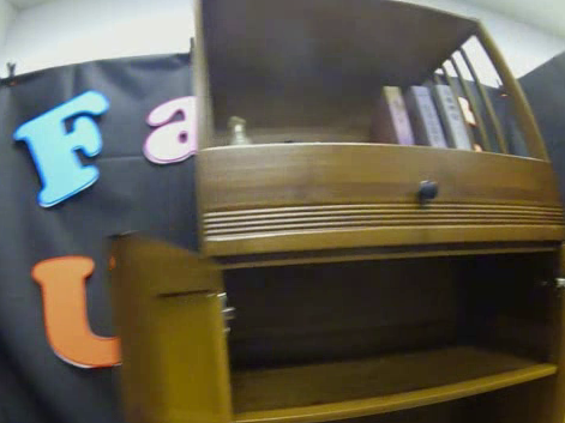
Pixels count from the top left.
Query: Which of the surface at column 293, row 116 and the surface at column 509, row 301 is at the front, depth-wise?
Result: surface at column 509, row 301
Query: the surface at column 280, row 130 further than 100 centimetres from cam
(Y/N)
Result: N.
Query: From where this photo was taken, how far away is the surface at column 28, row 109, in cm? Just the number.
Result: 85.9
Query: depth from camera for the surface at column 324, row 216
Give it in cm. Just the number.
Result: 42.6
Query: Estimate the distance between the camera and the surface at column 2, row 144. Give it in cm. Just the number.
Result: 80.3
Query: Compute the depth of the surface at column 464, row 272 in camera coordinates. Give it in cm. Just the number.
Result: 75.6
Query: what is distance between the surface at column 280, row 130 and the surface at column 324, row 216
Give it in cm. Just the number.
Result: 48.1
